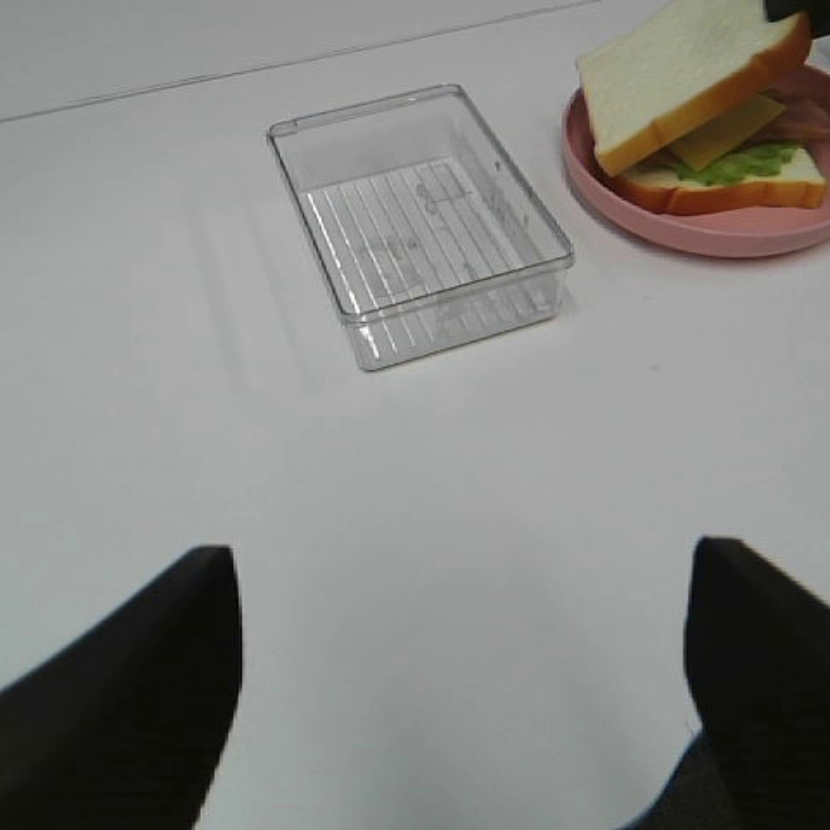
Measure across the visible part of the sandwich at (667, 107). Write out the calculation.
True size ≈ 14.8 cm
Edges: (589, 112), (803, 100)
Size in the image = √((803 - 589)² + (112 - 100)²) = 214 px
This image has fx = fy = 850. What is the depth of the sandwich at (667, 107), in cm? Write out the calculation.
Depth = focal length · true size / size in the image = 850 · 14.8 / 214 = 58.8 cm
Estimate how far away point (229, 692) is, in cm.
11.4
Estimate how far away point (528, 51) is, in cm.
69.6
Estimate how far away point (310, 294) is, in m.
0.516
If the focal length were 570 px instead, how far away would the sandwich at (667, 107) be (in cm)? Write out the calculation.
Depth = focal length · true size / size in the image = 570 · 14.8 / 214 = 39.4 cm
